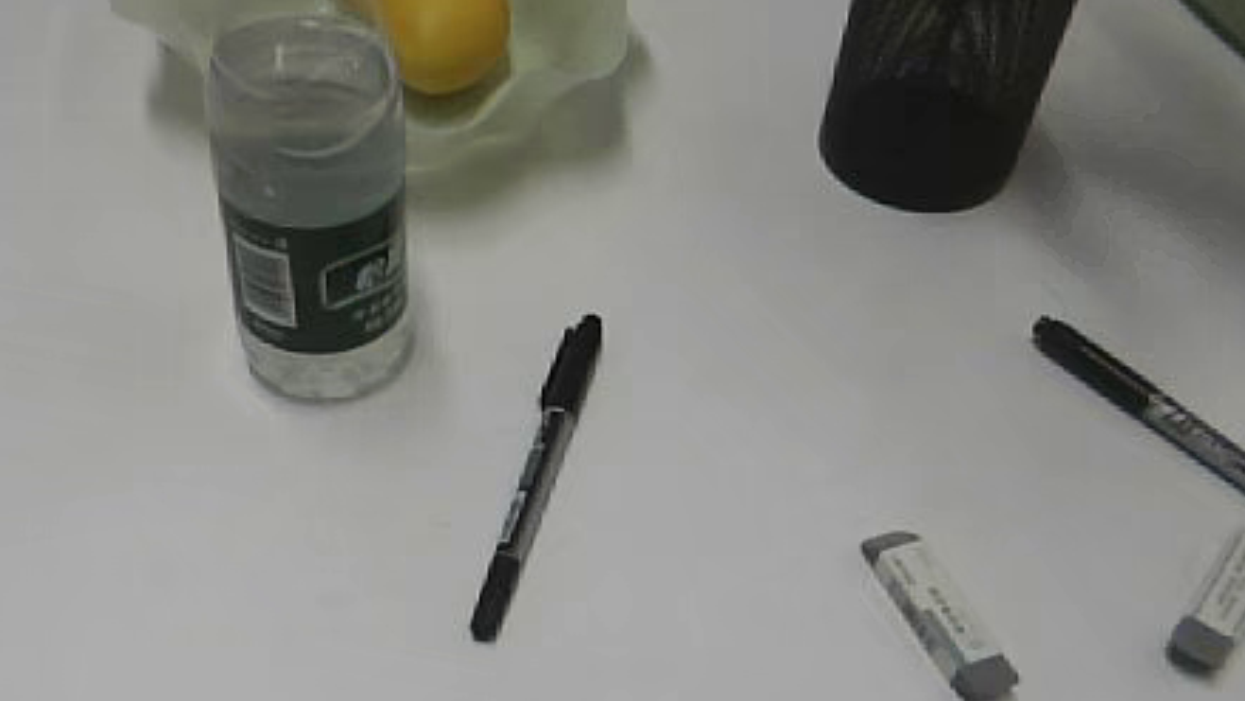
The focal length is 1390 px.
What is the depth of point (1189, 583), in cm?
44.1
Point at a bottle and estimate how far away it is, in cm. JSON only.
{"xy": [313, 236], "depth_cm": 41.9}
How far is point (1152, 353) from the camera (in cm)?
50.4
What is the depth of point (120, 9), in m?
0.528
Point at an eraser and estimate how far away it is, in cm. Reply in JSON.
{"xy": [940, 620], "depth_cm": 41.8}
